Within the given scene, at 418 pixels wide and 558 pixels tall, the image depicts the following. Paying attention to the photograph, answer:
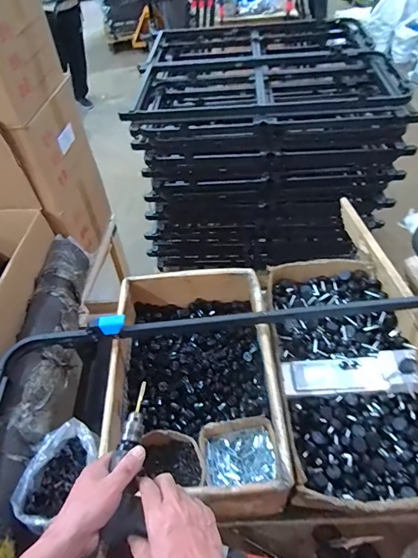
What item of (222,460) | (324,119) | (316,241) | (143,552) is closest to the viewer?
(143,552)

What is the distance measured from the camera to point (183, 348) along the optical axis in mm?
984

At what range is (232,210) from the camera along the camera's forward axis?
1773mm

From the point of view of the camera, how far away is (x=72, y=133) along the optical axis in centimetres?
115.4

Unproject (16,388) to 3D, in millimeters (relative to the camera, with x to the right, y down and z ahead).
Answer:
(-399, 226, 808)

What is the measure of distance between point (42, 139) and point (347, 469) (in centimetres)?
103.9

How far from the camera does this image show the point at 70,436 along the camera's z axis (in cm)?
76.8

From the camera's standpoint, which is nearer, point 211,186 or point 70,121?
point 70,121

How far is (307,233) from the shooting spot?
6.330ft

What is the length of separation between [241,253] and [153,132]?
74.6cm

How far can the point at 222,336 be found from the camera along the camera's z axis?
3.350 ft

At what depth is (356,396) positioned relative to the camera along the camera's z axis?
87.0cm

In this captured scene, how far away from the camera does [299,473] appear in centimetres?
71.2

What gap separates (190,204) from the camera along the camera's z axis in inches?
69.41

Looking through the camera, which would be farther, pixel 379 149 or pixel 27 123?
pixel 379 149

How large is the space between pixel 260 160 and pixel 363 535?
1251 millimetres

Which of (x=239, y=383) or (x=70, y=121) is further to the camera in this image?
(x=70, y=121)

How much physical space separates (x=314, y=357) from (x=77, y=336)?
0.564 meters

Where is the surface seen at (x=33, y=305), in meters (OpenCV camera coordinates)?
(-0.434, 0.067, 0.967)

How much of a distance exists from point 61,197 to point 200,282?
492 mm

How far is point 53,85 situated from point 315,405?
1.062m

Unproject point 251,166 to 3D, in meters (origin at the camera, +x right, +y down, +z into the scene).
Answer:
(0.173, -0.455, 1.578)

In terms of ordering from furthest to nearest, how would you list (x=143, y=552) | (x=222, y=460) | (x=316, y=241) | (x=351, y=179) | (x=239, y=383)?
(x=316, y=241), (x=351, y=179), (x=239, y=383), (x=222, y=460), (x=143, y=552)
